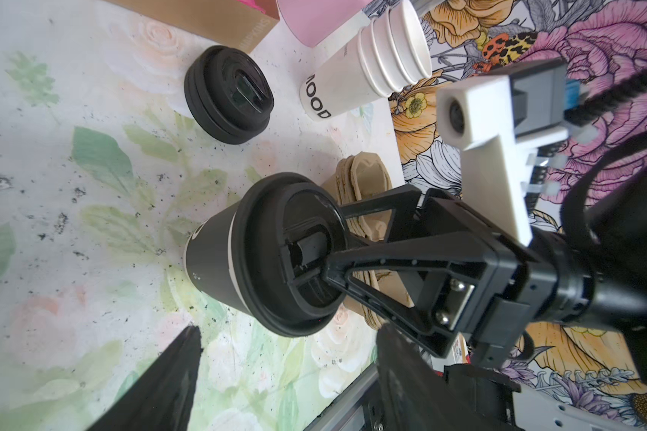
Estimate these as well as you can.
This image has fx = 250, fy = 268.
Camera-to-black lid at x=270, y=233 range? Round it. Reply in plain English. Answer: Relative to the camera, the black lid at x=270, y=233 sits at a depth of 0.12 m.
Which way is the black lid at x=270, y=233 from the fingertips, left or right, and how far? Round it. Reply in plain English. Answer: The left/right displacement of the black lid at x=270, y=233 relative to the tool tip is 0.01 m to the left.
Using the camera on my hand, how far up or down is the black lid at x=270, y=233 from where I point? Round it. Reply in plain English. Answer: In the end effector frame, the vertical misalignment between the approach axis and the black lid at x=270, y=233 is 0.02 m up.
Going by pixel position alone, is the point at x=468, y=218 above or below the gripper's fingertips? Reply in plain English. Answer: The point at x=468, y=218 appears above the gripper's fingertips in the photo.
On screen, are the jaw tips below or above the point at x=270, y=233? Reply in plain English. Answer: In the picture, the jaw tips are below the point at x=270, y=233.
